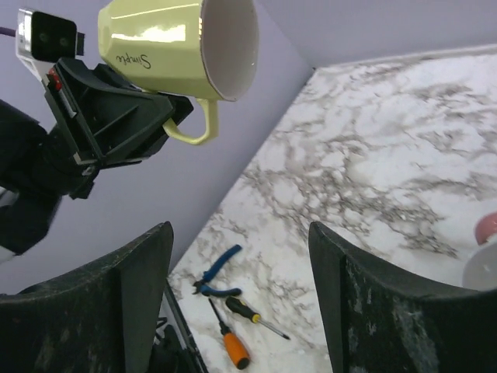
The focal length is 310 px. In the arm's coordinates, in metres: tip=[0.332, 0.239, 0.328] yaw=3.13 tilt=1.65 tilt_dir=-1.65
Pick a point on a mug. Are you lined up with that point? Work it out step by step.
Mug: pixel (194, 48)
Where the gripper would land if it went straight down: (443, 372)
Gap right in the image ≈ 0.011 m, after correcting for the viewing angle (in raw pixels, the point is left of the landing spot)
Gap up in the image ≈ 0.103 m
Image right, in the arm's axes = (cos(yaw), sin(yaw)) = (cos(3.13), sin(3.13)) = (-1.000, 0.012)
Image up, in the arm's axes = (-sin(yaw), cos(yaw)) = (-0.012, -1.000)
Move = gap right × image right + gap up × image up = 0.011 × (-1.000, 0.012) + 0.103 × (-0.012, -1.000) = (-0.012, -0.103) m
New position = tip + move = (0.332, 0.239) + (-0.012, -0.103) = (0.320, 0.136) m
Length of the move = √((-0.012)² + (-0.103)²) = 0.104 m
Lined up (within 0.02 m)? 0.104 ≥ 0.02, so no
